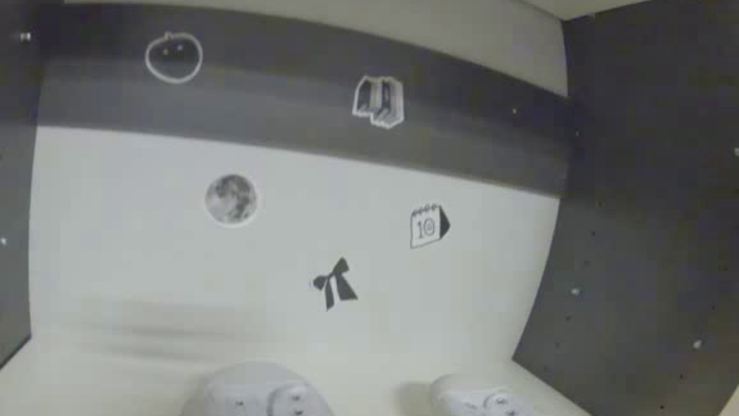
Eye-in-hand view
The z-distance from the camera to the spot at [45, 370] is 22.4 centimetres.
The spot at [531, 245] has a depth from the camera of 47.0 centimetres.
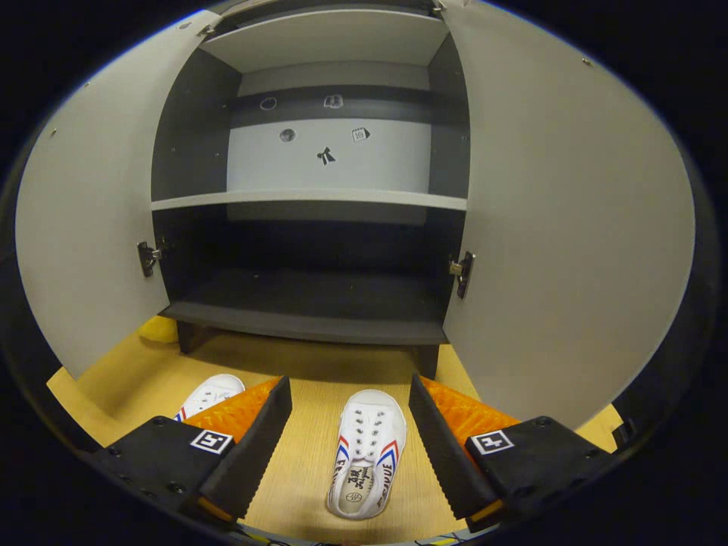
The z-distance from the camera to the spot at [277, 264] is 51.2 centimetres.
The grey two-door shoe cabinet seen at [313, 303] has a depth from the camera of 36.2 centimetres.
